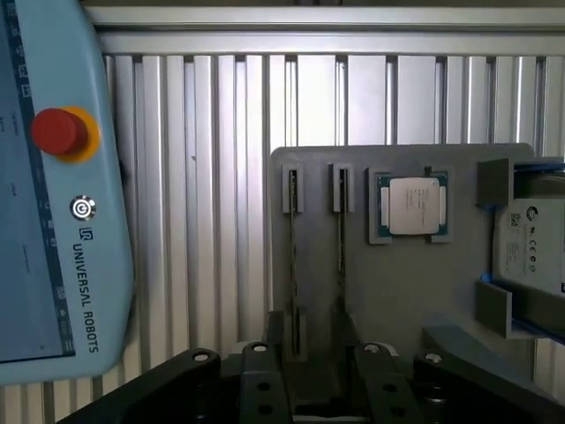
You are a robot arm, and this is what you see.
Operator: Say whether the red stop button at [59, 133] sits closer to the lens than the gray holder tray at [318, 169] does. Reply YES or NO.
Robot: YES.
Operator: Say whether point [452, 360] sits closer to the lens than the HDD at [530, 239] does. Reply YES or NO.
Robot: YES.
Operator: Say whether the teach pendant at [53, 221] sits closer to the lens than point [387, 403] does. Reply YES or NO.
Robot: NO.
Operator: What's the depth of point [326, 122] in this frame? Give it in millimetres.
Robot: 276
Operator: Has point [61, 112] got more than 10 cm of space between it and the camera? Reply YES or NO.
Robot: YES.
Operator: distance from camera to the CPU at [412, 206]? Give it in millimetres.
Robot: 258
